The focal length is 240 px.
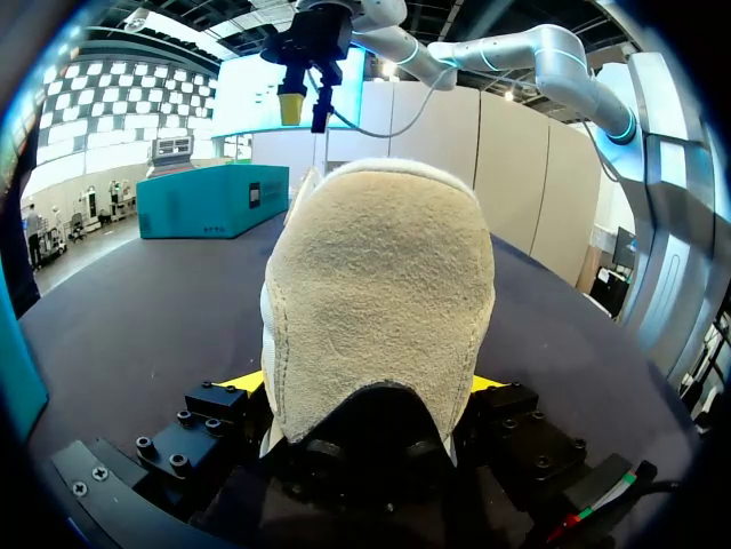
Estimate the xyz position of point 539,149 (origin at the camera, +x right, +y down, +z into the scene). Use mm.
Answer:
(1733, -1285, 1637)

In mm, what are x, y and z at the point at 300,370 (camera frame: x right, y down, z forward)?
(-18, 26, 64)

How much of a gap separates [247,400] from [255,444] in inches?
0.73

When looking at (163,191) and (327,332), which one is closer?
(327,332)

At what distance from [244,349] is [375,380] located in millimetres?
132

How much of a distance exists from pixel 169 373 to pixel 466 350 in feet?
0.584

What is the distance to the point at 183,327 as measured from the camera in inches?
6.47

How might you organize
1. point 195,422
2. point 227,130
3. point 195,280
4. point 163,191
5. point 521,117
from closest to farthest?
1. point 195,422
2. point 195,280
3. point 163,191
4. point 227,130
5. point 521,117

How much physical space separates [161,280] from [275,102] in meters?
1.518

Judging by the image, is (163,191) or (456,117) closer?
(163,191)

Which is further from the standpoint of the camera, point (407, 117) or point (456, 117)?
point (407, 117)

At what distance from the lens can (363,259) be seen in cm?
6.3

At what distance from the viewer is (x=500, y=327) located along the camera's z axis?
0.207 meters

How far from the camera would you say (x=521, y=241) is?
208.0 cm

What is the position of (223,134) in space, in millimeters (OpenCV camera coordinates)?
(-951, -990, 1220)

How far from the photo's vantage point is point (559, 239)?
6.413 ft

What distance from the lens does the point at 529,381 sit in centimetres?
14.0

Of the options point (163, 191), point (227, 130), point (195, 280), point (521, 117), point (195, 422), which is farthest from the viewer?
point (521, 117)

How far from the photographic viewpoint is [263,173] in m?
0.491

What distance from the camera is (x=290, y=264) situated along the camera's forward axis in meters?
0.065

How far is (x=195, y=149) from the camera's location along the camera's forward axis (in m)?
2.612
